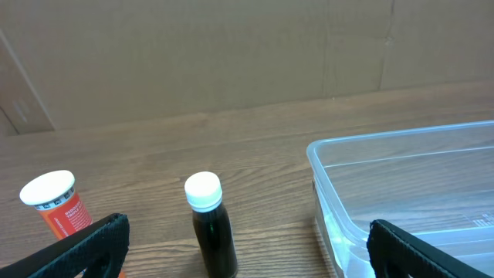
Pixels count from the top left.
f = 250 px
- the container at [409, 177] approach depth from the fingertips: 217 millimetres.
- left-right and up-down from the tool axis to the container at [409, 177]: Right: 225 millimetres, down: 128 millimetres.
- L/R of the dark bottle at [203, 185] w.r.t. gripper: Left.
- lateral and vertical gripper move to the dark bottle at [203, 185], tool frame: Left: 36 millimetres, down: 53 millimetres.
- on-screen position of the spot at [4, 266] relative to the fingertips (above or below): Below.
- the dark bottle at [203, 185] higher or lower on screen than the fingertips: Higher.
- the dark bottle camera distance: 207 millimetres.
